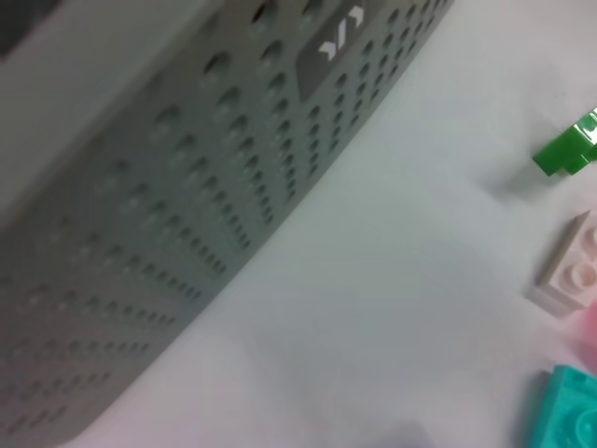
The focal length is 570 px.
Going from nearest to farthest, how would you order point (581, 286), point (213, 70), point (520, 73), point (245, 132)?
1. point (213, 70)
2. point (245, 132)
3. point (581, 286)
4. point (520, 73)

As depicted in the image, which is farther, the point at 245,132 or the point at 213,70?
the point at 245,132

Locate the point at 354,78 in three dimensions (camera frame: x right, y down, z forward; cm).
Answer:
(1.5, -3.7, 14.1)

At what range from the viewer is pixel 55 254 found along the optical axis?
79mm

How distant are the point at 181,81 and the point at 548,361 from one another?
172mm

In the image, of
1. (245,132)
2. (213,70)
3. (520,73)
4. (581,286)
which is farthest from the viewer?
(520,73)

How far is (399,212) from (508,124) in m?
0.053

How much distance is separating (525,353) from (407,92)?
0.103m

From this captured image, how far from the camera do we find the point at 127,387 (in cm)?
18.0

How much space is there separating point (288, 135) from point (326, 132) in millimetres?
28

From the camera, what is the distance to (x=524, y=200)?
0.208 m

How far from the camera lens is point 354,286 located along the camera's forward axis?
0.202m

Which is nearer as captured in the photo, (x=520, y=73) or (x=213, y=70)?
(x=213, y=70)

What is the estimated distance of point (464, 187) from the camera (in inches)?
8.23

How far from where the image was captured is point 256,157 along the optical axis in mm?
119

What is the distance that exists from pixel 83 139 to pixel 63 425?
0.405 feet

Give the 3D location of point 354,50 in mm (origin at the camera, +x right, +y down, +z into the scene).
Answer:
(14, -39, 125)

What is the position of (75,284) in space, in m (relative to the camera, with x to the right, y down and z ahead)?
(-0.034, 0.009, 0.091)

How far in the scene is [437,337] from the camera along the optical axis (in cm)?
19.8

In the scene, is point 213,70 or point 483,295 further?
point 483,295

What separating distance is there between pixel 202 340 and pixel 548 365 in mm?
119

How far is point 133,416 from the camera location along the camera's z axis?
0.194 metres

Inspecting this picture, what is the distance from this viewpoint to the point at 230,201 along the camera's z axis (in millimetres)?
125
